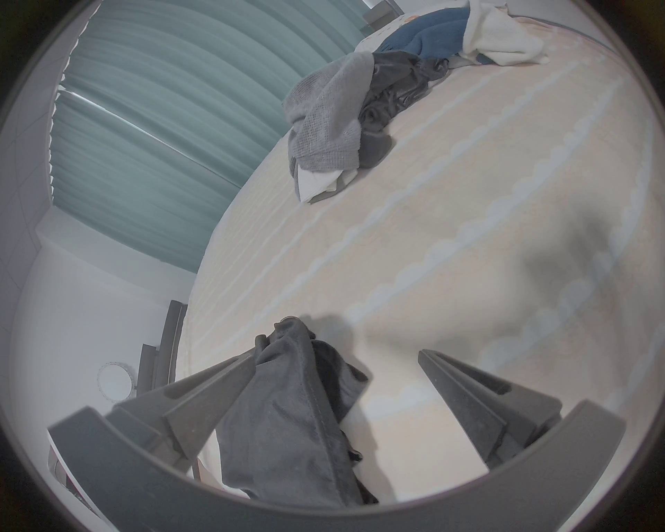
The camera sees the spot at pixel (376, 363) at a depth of 122 millimetres.
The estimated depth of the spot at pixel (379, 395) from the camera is 110 millimetres.
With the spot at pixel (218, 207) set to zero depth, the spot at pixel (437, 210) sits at -1405 millimetres.
